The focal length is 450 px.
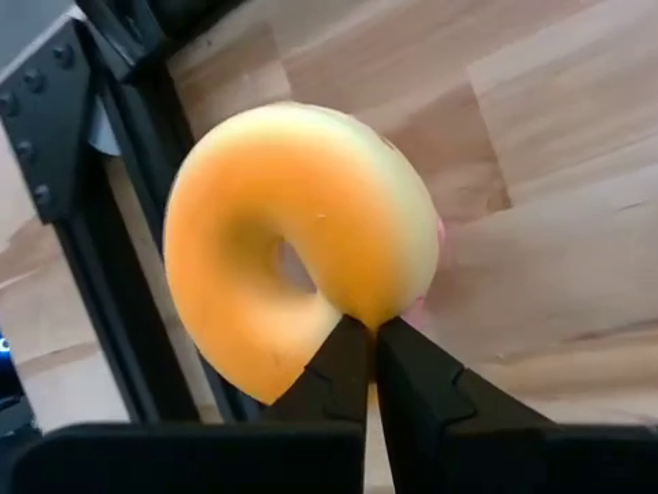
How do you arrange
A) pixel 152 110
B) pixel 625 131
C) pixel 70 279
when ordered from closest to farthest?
pixel 625 131 → pixel 152 110 → pixel 70 279

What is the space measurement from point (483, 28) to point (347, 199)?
0.236 ft

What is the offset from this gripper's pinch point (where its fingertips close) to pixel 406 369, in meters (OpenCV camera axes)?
(0.003, 0.001, -0.034)

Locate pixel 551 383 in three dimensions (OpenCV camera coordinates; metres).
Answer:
(0.070, 0.043, 0.137)

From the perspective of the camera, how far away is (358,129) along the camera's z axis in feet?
0.34

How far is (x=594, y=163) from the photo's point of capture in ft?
0.40

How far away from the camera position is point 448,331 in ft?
0.49

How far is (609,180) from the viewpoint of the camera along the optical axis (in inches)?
4.74

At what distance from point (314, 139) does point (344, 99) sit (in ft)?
0.19

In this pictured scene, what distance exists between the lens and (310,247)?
4.13 inches

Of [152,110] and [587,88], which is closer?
[587,88]

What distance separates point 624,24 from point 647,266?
0.210ft

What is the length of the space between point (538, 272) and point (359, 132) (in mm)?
72

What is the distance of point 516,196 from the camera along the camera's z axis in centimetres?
13.1

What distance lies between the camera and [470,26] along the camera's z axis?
0.13m

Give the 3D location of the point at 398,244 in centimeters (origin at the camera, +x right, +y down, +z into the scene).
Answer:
(1.5, 0.0, 9.8)

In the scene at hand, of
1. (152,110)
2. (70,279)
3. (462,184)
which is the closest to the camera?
(462,184)

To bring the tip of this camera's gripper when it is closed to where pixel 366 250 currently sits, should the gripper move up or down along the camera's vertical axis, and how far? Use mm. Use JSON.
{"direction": "up", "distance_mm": 19}

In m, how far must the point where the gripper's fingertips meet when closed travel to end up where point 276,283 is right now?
0.03

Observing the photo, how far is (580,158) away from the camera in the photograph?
4.82 inches

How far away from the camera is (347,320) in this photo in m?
0.10

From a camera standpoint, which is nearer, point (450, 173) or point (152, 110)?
point (450, 173)

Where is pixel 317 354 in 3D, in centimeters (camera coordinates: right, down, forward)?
(-0.2, 2.0, 8.1)

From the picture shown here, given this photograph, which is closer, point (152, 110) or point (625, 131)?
point (625, 131)

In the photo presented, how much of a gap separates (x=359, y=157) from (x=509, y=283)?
0.07 m

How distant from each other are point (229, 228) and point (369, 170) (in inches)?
1.53

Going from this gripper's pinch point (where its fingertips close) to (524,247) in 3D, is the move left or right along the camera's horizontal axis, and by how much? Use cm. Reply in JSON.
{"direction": "right", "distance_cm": 4.8}
